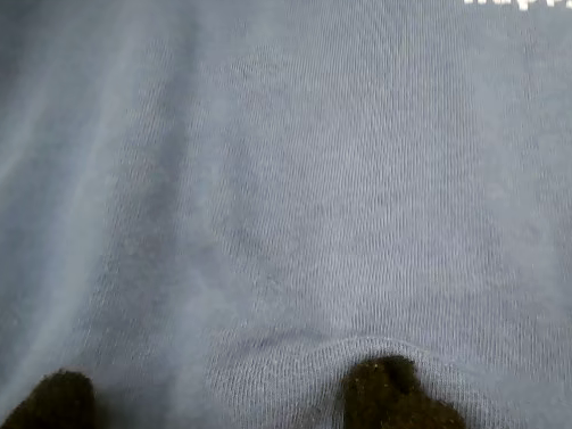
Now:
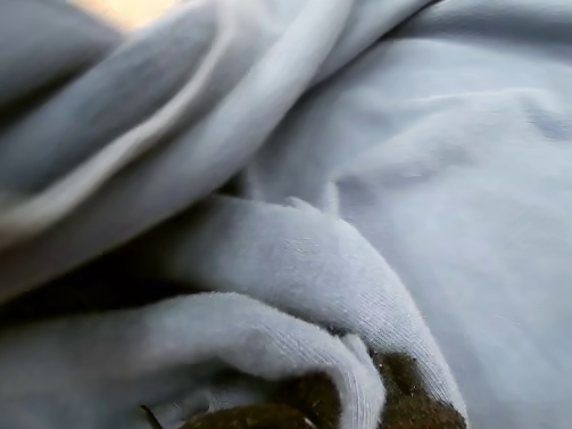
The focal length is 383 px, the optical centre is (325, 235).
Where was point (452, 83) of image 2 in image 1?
out of view
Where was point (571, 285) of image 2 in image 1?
out of view
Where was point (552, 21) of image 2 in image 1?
out of view
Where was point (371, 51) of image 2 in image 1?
out of view
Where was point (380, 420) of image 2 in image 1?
moved
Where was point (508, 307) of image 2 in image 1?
out of view
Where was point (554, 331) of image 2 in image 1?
out of view
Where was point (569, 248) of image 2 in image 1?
out of view
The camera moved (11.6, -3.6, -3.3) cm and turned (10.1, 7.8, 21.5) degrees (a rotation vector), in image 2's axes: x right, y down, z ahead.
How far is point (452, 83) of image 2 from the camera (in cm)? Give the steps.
Same point in image 1: out of view, so can't triangulate
Depth ≈ 17.2 cm
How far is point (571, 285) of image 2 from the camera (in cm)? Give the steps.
Same point in image 1: out of view, so can't triangulate
Depth ≈ 12.9 cm
